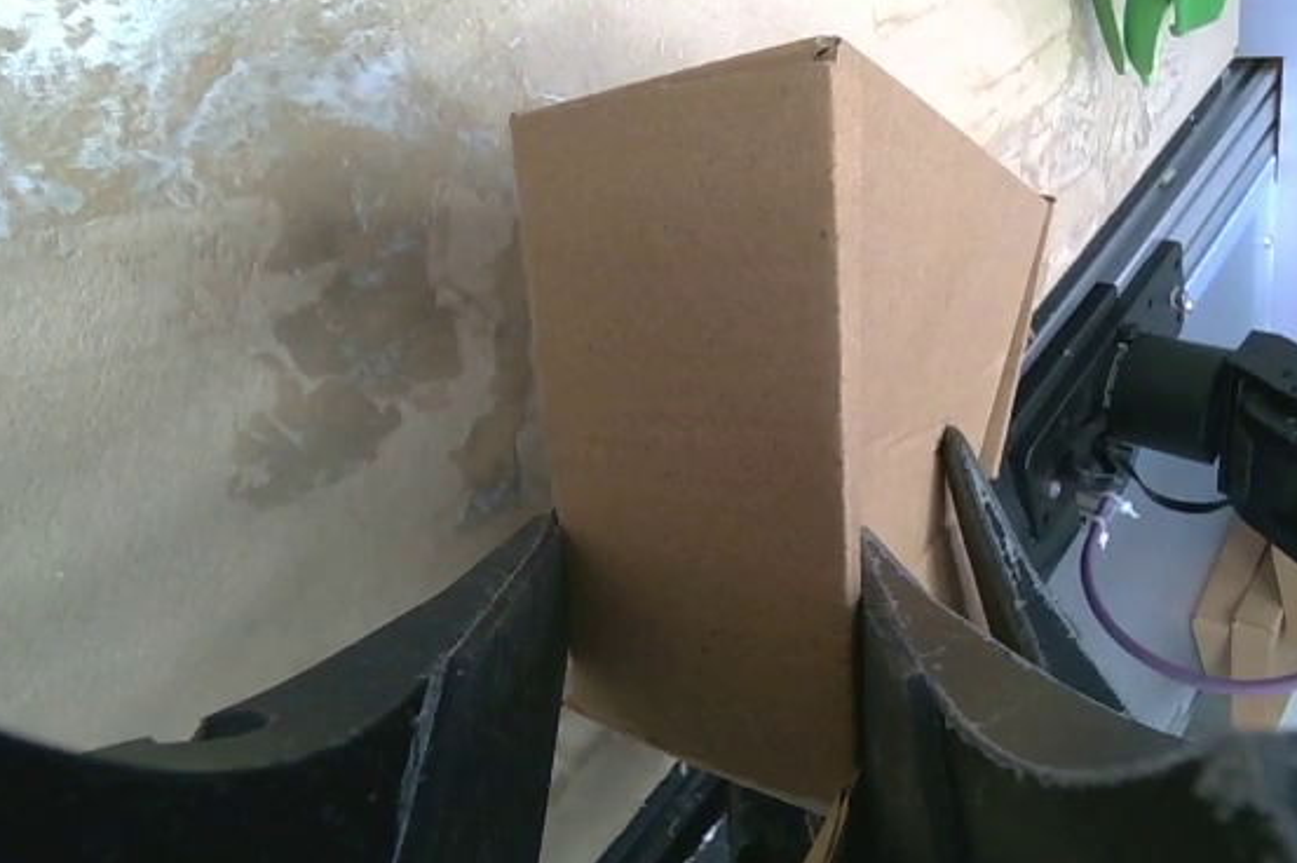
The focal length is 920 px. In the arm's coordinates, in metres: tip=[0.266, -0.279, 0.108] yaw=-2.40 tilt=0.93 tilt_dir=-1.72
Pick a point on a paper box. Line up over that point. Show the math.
Paper box: at (739, 329)
Going straight down, the gripper lands at: (407, 396)
Gap right in the picture ≈ -0.012 m (measured parallel to the ground, though from here the point appears right of the landing spot)
Gap up in the picture ≈ 0.040 m
Picture right, in the arm's axes = (cos(yaw), sin(yaw)) = (cos(-2.40), sin(-2.40)) = (-0.737, -0.675)
Picture up, in the arm's axes = (-sin(yaw), cos(yaw)) = (0.675, -0.737)
Move = gap right × picture right + gap up × picture up = -0.012 × (-0.737, -0.675) + 0.040 × (0.675, -0.737) = (0.036, -0.021) m
New position = tip + move = (0.266, -0.279) + (0.036, -0.021) = (0.302, -0.300) m
Distance to move = √(0.036² + (-0.021)²) = 0.042 m
Lined up before the move (within 0.02 m)? 0.042 ≥ 0.02, so no
